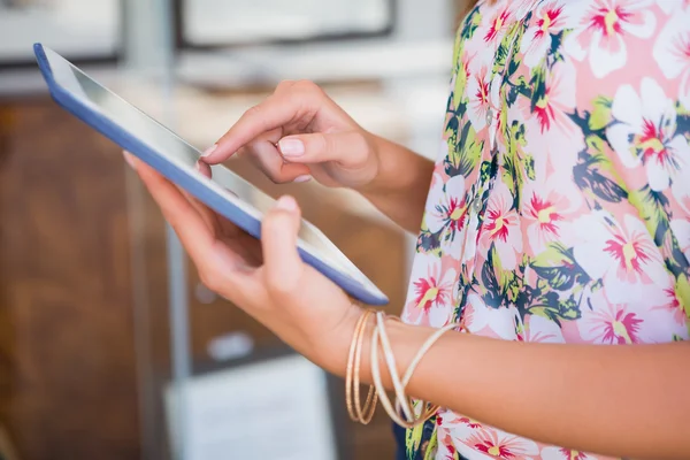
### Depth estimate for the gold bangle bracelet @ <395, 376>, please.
62.0cm.

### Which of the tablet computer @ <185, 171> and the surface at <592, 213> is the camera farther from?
The surface at <592, 213>.

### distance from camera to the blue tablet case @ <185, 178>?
59.3cm.

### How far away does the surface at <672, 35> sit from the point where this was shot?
64.5cm.

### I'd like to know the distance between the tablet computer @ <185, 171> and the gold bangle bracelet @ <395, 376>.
16.3cm.

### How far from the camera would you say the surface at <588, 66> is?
66.1cm.

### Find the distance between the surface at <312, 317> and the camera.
62.0cm.

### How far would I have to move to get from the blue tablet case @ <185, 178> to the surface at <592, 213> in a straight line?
25.4cm.

